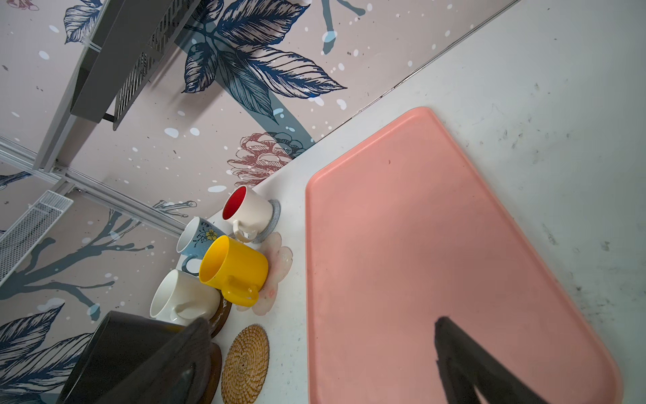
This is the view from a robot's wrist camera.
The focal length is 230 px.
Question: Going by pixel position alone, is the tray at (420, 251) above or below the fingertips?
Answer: above

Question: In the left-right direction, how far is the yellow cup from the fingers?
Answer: left 14.3 cm

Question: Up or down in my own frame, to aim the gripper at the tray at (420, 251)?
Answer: down

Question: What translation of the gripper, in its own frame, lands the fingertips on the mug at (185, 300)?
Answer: left 24.7 cm, down 25.6 cm, forward 23.2 cm

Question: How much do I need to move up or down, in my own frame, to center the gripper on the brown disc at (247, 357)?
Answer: down 29.3 cm

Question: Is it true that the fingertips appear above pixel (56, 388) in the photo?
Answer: yes

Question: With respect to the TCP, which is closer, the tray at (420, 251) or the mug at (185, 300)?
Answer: the tray

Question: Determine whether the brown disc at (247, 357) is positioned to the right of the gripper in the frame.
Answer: no

